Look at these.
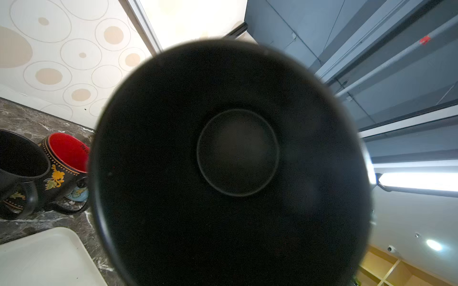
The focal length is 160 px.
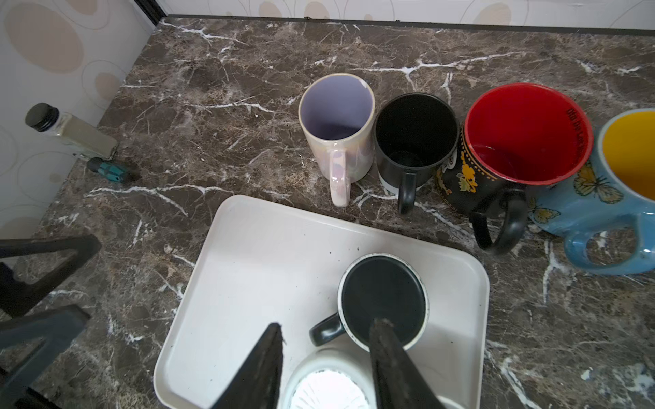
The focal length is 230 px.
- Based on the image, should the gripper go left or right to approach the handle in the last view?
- Right.
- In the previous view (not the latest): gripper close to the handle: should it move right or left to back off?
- Right.
